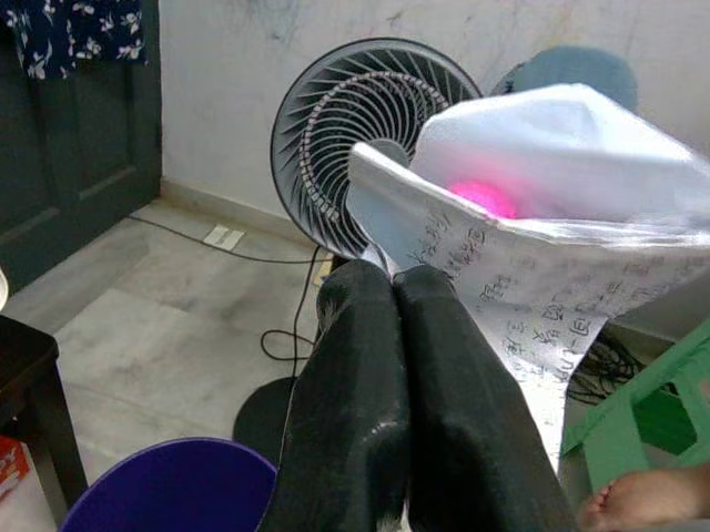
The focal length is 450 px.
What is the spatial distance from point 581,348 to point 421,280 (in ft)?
0.202

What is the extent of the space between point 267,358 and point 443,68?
784 millimetres

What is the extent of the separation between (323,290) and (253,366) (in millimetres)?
993

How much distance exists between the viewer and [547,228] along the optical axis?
0.105 meters

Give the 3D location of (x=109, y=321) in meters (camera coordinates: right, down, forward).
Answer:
(-0.565, 0.140, 1.042)

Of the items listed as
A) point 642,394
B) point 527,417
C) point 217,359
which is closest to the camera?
point 527,417

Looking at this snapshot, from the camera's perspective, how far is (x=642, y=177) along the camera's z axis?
0.107 metres

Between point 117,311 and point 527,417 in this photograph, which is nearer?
point 527,417

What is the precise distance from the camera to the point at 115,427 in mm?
864

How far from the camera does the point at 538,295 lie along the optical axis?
11.1 cm

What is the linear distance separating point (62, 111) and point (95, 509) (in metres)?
0.862

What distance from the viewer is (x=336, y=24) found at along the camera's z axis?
1.143 m

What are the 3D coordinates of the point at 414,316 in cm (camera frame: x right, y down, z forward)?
(1.0, 0.9, 7.4)

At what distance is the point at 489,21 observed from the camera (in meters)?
1.077

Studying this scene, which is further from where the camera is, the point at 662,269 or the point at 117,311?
the point at 117,311

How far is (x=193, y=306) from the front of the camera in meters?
1.134

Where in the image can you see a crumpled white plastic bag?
(533, 255)

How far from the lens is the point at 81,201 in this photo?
1.145 meters
